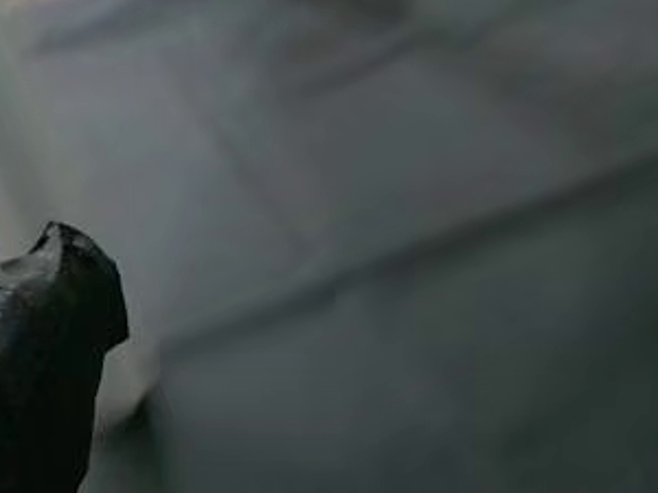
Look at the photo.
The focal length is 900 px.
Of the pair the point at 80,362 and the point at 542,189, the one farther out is the point at 542,189.
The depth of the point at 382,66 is 0.538 meters.
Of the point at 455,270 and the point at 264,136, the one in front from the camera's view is the point at 455,270.
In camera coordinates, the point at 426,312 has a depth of 0.322 meters.
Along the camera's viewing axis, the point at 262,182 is 0.428 meters out.
